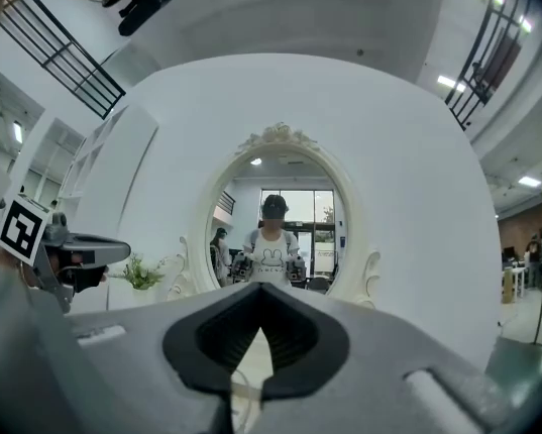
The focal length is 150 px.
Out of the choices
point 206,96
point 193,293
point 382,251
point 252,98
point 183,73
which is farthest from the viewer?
point 183,73

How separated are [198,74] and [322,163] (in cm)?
146.1

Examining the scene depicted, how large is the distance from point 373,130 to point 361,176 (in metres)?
0.237

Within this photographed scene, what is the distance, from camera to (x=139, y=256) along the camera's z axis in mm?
434

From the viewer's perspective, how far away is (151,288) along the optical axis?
1.478ft

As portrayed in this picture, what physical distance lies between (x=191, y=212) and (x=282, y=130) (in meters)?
0.454

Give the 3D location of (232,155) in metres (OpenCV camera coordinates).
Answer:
(-0.143, -0.228, 0.530)

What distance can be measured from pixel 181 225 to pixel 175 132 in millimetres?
604

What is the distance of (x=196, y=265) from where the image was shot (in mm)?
446

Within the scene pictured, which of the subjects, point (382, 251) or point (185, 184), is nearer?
point (382, 251)

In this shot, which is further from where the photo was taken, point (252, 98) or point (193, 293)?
point (252, 98)

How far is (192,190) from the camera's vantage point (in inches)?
22.02

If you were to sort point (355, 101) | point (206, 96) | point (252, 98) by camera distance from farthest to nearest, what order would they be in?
1. point (206, 96)
2. point (252, 98)
3. point (355, 101)

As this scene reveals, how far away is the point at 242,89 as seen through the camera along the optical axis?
2.303 ft

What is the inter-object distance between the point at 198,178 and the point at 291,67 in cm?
90.5

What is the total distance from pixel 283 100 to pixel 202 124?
0.434 meters

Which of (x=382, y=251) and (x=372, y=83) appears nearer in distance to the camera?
(x=382, y=251)

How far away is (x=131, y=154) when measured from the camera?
663 millimetres

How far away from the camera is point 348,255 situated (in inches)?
15.38

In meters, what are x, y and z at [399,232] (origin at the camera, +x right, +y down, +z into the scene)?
(0.376, 0.051, 0.378)

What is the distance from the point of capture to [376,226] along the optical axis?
1.289 ft

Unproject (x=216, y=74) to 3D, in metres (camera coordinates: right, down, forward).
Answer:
(-0.417, -1.119, 0.863)

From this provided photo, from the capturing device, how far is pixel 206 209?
0.511 meters
